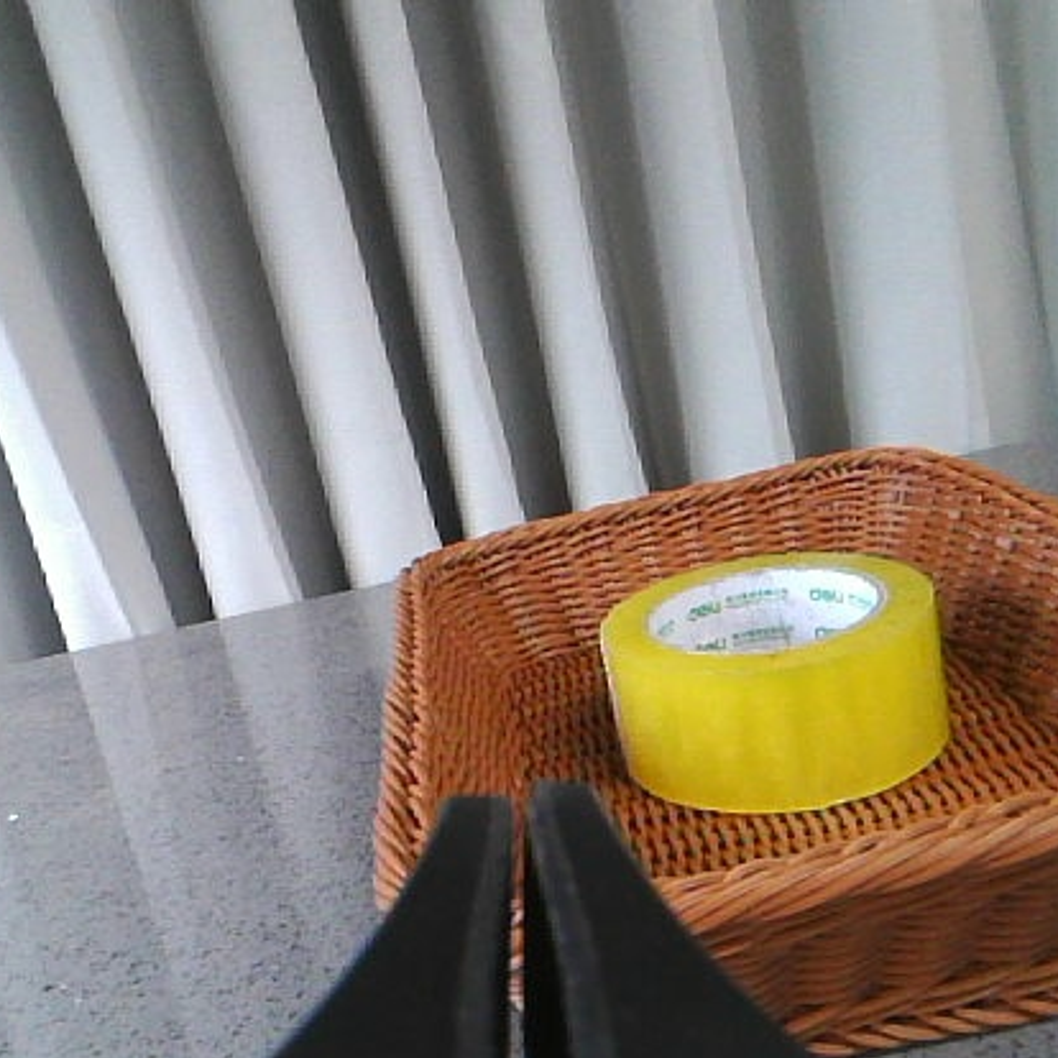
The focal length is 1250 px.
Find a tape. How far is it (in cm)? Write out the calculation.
Location: (775, 678)
Edges: (614, 700), (942, 665)
Span in the image = sqrt((942 - 614)^2 + (700 - 665)^2) = 330 px
Actual span ≈ 10.6 cm
Depth = focal length * actual span / span in the image = 1250 * 10.6 / 330 = 40.2 cm
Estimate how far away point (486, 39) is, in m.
0.72
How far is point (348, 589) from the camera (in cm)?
82.1
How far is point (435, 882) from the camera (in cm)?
9.4
